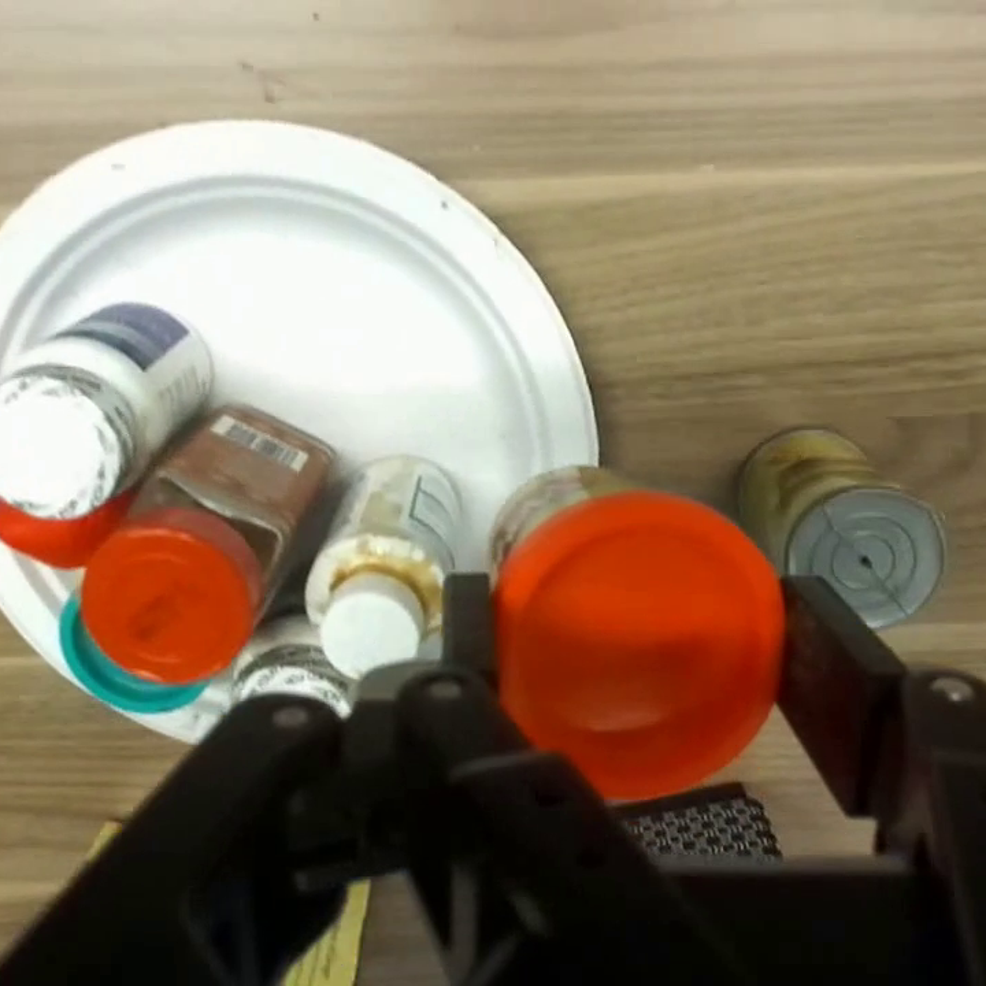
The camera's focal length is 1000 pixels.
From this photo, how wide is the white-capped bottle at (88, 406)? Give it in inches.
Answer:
Around 1.7 inches, I'd say.
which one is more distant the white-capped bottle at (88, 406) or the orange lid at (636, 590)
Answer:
The white-capped bottle is the more distant one.
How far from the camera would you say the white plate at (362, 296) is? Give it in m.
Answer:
Somewhere near 0.327 meters.
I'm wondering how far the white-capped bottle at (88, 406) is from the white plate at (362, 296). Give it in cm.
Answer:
They're about 10.3 centimeters apart.
